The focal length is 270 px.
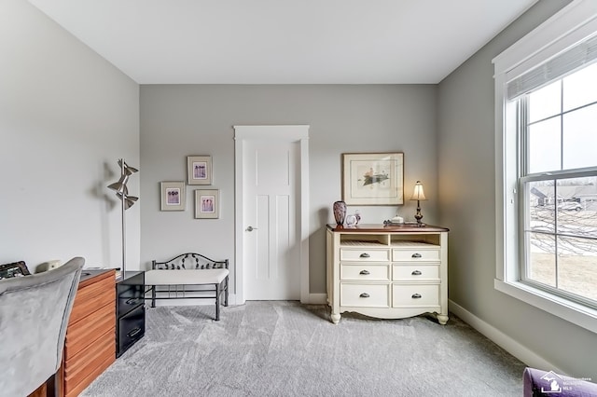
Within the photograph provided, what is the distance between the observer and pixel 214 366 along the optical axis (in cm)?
201

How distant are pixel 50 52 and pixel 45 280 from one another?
6.26 ft

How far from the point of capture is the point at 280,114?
3254 millimetres

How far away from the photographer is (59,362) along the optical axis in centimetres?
128

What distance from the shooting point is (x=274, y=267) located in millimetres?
3328

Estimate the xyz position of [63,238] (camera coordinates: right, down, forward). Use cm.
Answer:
(-187, 32, 218)

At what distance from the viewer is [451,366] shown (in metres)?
1.99

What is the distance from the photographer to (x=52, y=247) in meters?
2.06

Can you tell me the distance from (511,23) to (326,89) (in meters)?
1.74

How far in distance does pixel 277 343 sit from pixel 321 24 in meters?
2.63

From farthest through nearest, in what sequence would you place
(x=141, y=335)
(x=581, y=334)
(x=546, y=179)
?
1. (x=141, y=335)
2. (x=546, y=179)
3. (x=581, y=334)

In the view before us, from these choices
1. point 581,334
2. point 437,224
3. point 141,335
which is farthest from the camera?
point 437,224

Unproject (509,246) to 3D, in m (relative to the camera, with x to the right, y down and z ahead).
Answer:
(1.69, 0.39, 2.19)

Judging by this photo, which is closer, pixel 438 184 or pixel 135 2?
pixel 135 2

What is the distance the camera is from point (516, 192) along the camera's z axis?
2.18 metres

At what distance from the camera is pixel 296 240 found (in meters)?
3.33

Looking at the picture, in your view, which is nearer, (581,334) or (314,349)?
(581,334)

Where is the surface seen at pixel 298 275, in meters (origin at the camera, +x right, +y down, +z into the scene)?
(0.01, 0.94, 3.32)

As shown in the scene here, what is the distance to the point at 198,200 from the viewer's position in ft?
10.6

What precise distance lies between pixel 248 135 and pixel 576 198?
289 centimetres

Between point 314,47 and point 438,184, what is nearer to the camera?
point 314,47

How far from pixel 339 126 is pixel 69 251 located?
2.89m

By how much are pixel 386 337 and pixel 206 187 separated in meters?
2.46
